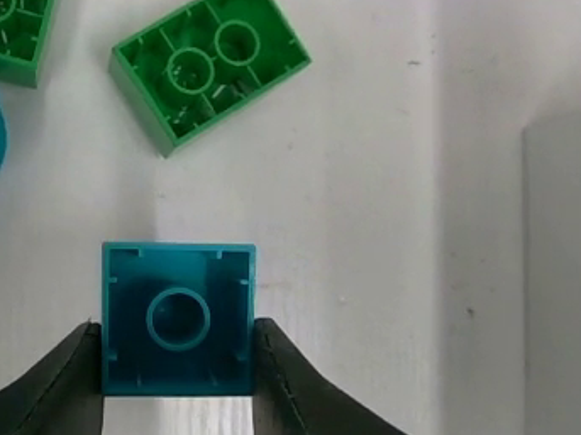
From where the picture was taken, the point at [420, 11] is about 235 millimetres away.
The range from the camera to the point at [507, 153] is 241 millimetres.
Between the point at [70, 58] and the point at [463, 26], the nearer to the camera turns out to be the point at [70, 58].
Of the point at [124, 371] and the point at [480, 266], the camera is closer to the point at [124, 371].
The z-distance from the camera to the point at [402, 210] is 225 millimetres.
